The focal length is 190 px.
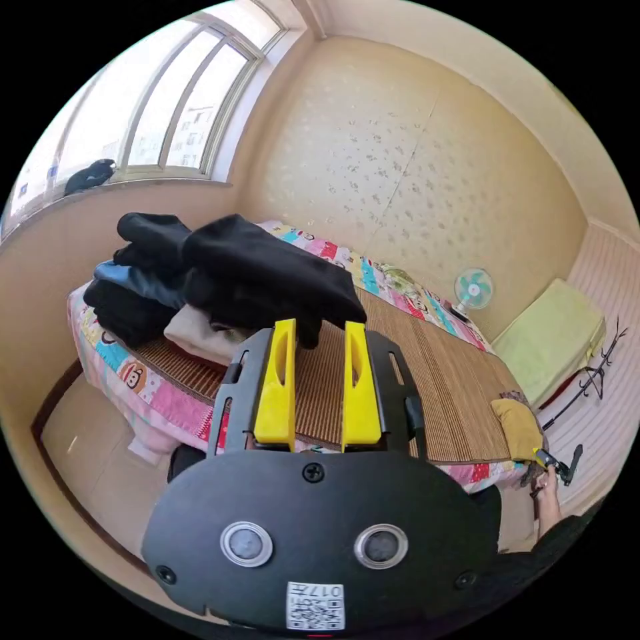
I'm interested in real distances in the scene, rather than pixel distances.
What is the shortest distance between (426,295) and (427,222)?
0.661 meters

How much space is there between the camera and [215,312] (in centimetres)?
25.6

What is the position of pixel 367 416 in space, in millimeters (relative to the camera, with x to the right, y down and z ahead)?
(18, 35, 69)

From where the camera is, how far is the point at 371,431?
0.210 feet

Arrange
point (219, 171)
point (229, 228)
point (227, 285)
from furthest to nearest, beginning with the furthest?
point (219, 171) → point (229, 228) → point (227, 285)

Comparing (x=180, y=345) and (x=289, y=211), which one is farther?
(x=289, y=211)

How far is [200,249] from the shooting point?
0.210 m

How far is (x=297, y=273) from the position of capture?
0.255 metres

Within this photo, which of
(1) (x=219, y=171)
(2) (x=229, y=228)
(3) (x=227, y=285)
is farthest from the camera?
(1) (x=219, y=171)

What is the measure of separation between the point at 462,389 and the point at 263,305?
0.801 metres

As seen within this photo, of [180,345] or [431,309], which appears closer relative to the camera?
[180,345]

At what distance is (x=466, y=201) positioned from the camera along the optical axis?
3.858 feet

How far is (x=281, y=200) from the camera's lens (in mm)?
1491

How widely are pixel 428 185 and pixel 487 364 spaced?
1.501m

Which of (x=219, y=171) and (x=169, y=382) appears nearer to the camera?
(x=169, y=382)

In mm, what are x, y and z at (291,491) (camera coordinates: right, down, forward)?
(-9, 47, 41)

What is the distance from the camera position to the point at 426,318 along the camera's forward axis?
1.092m

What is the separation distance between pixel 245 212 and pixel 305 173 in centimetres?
69.5

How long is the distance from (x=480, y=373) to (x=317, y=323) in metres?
1.033

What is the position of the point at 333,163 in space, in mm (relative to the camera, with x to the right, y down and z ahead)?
(101, -1410, 1260)

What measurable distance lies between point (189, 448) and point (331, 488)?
338 millimetres

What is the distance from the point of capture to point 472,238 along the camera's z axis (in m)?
1.330

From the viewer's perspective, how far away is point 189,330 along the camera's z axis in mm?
275
